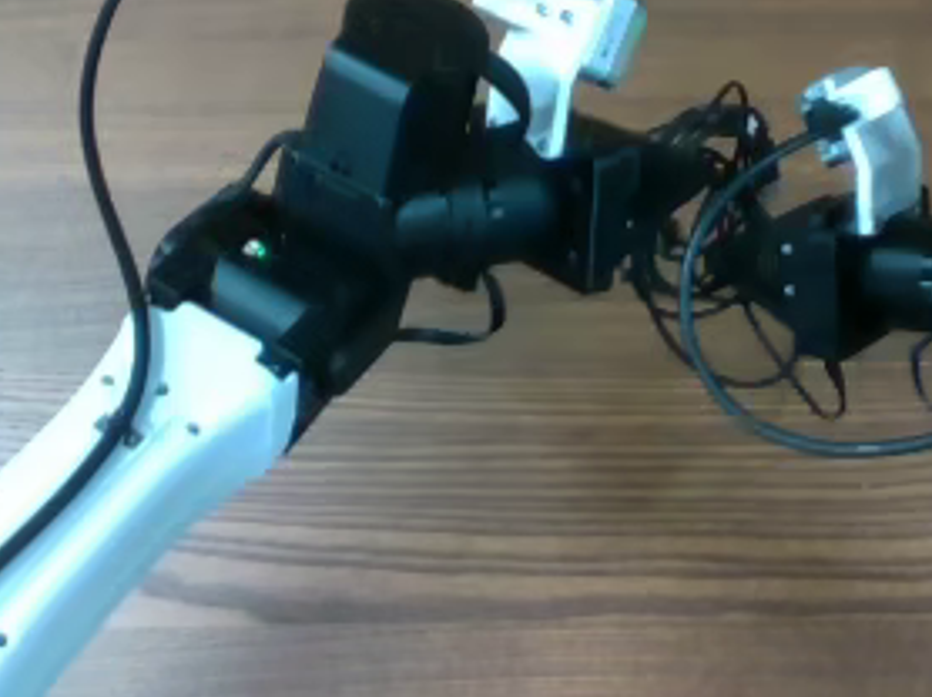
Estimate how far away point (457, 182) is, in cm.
63.0
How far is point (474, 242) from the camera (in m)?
0.637
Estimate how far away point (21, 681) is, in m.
0.447
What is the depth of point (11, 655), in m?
0.441
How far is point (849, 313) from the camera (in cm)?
71.0
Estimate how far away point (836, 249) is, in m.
0.694
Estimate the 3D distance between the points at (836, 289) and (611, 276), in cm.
11.4
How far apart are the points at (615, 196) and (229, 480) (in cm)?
20.4
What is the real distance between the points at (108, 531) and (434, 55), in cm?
20.5
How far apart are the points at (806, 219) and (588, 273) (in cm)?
13.6
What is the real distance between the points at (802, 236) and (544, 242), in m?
0.145
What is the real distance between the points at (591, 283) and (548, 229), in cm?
3.0
